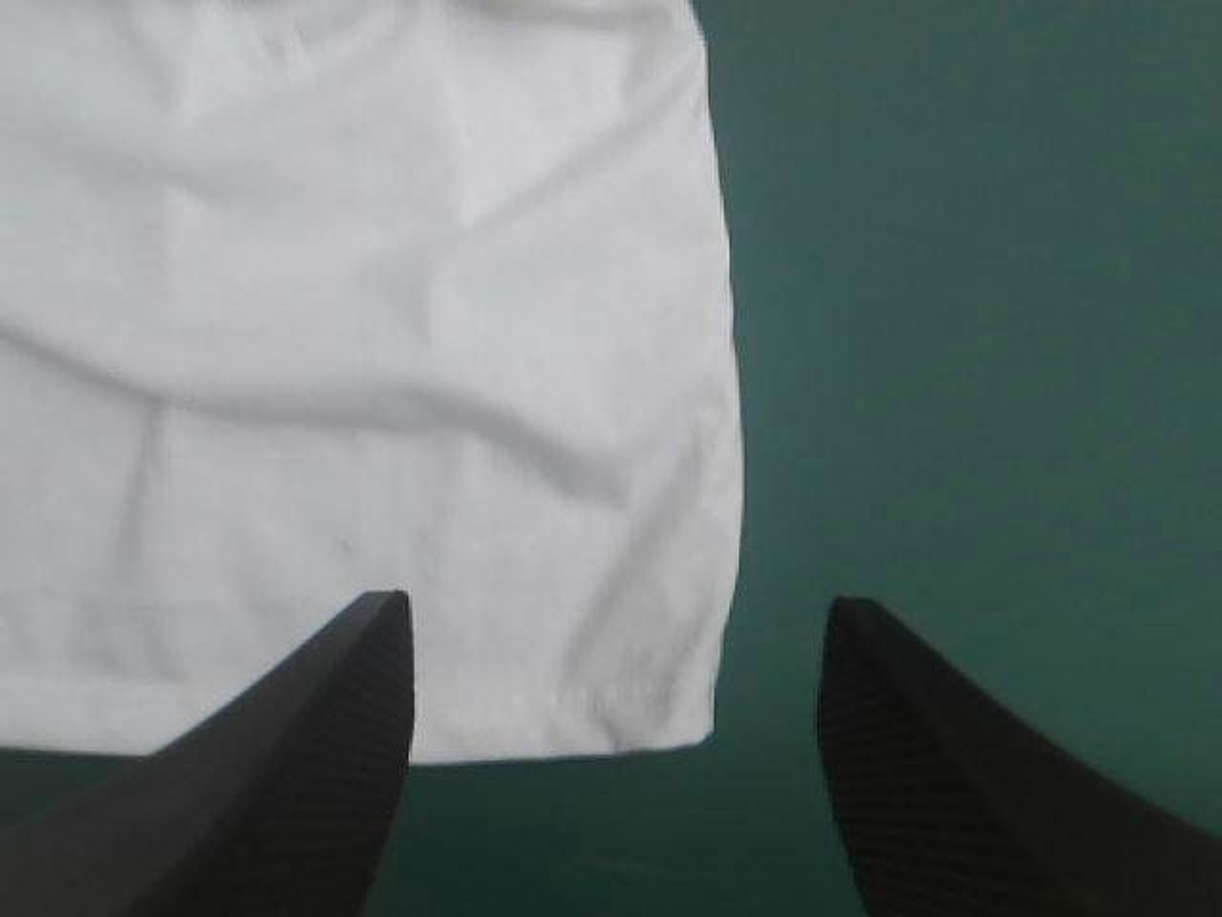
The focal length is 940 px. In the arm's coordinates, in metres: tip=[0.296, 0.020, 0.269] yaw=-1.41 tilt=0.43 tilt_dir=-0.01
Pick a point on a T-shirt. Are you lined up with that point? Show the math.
T-shirt: pixel (367, 272)
Where the gripper would land: (567, 549)
Gap right in the image ≈ -0.065 m
Gap up in the image ≈ 0.087 m
Image right, in the arm's axes = (cos(yaw), sin(yaw)) = (cos(-1.41), sin(-1.41)) = (0.160, -0.987)
Image up, in the arm's axes = (-sin(yaw), cos(yaw)) = (0.987, 0.160)
Move = gap right · image right + gap up · image up = -0.065 · (0.160, -0.987) + 0.087 · (0.987, 0.160) = (0.075, 0.078) m
Target = tip + move = (0.296, 0.020) + (0.075, 0.078) = (0.371, 0.098) m
Distance to move = √(0.075² + 0.078²) = 0.108 m
Lined up (within 0.02 m)? 0.108 ≥ 0.02, so no
